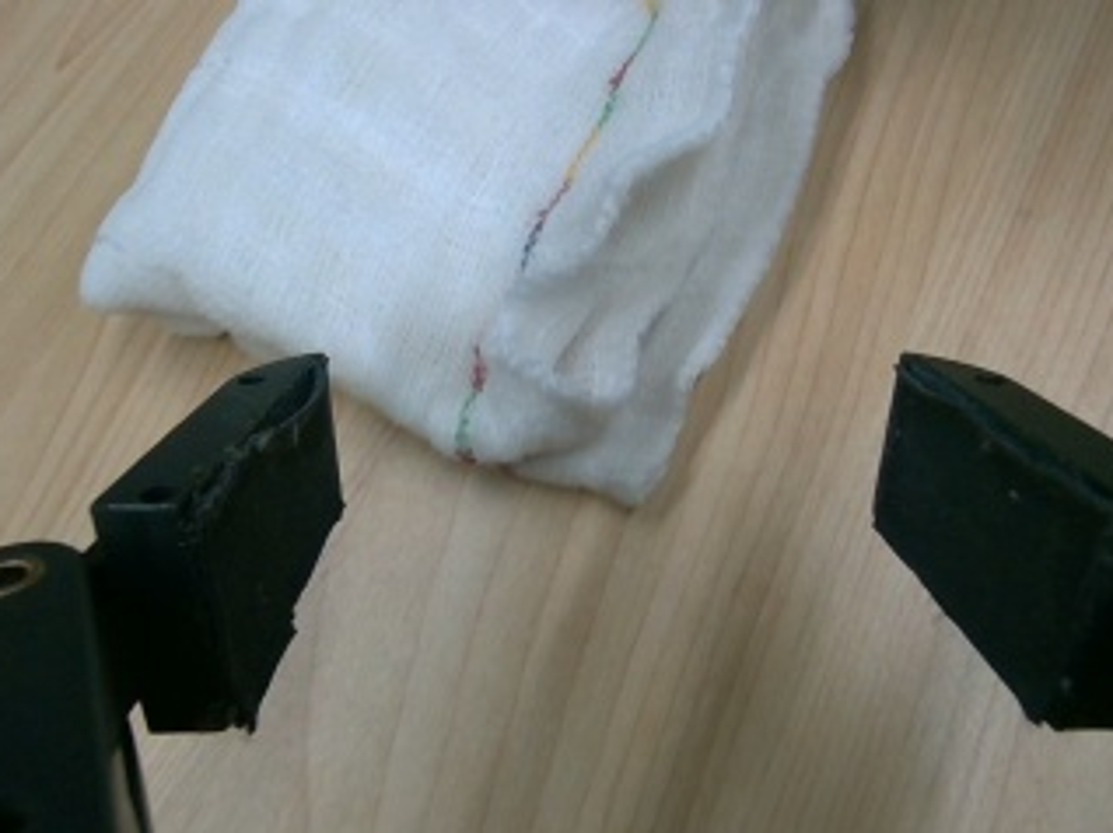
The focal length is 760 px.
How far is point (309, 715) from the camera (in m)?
0.144
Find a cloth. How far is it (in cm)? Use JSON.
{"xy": [460, 194], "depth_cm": 14.8}
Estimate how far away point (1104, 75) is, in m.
0.160
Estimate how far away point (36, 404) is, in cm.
18.2
